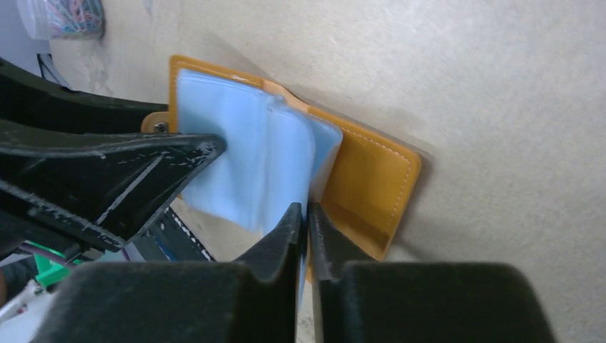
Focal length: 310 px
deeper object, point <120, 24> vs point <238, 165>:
Point <120, 24>.
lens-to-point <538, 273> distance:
109 mm.
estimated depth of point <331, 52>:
141 mm.
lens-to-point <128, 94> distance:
312 mm.
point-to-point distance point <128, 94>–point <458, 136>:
317 mm.
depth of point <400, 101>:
126 mm.
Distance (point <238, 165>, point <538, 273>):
154 mm.
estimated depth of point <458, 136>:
115 mm.
